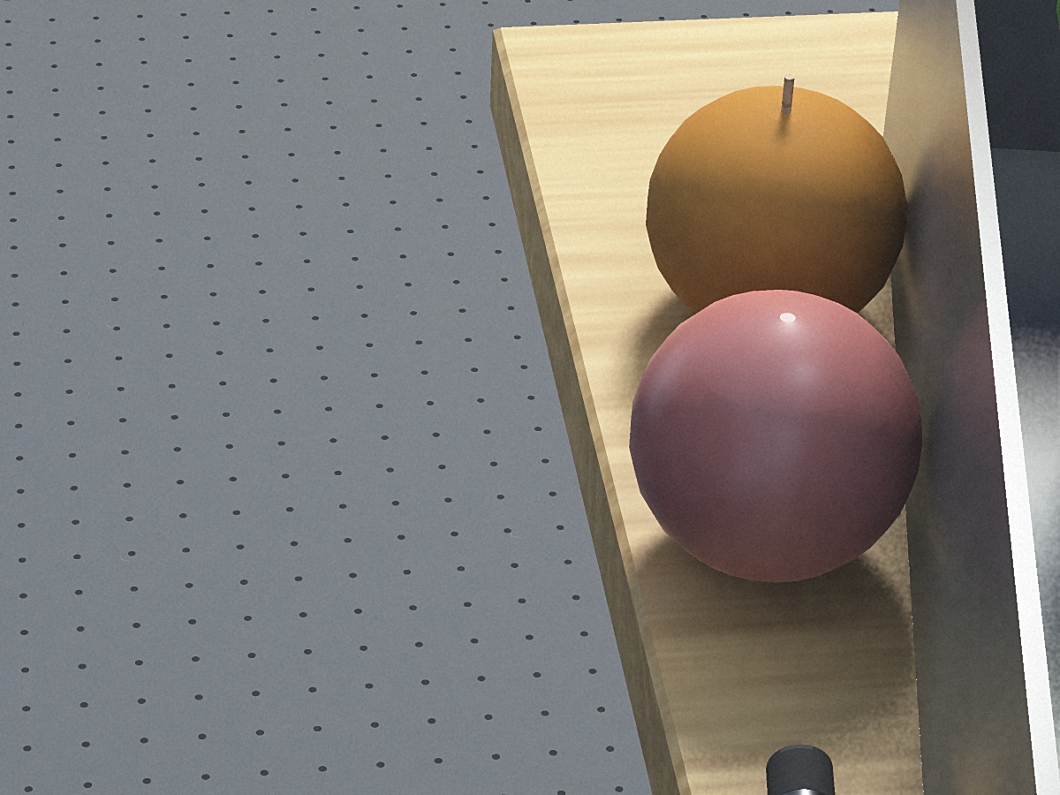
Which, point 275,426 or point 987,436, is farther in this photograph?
point 275,426

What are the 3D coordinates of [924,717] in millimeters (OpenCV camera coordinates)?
(86, 70, 721)

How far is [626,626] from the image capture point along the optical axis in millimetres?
774

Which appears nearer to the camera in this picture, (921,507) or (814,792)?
(814,792)

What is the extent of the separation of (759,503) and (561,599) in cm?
109.1

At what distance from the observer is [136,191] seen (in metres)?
2.111

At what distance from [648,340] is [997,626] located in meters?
0.247

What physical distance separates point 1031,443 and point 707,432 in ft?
0.377

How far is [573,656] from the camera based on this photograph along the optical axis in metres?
1.778

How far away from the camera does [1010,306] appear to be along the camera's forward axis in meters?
0.852

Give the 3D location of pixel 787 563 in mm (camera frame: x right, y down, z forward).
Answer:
(57, 37, 739)

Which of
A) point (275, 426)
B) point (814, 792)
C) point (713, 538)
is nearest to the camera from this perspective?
point (814, 792)

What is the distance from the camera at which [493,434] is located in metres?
1.927

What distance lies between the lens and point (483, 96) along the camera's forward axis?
2215 millimetres

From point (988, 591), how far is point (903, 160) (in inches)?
9.76

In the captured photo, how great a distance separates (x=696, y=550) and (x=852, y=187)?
11.2 cm

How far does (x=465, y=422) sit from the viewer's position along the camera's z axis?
193.5 cm

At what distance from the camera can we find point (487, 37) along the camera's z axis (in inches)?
89.54

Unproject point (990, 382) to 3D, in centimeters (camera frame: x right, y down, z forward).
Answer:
(8.9, -0.3, 63.9)

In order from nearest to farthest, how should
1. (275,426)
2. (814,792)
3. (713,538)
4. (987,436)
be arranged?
(987,436)
(814,792)
(713,538)
(275,426)

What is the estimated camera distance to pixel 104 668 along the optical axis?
5.764ft

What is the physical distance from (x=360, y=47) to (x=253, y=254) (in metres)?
0.255

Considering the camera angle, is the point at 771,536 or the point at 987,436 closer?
the point at 987,436
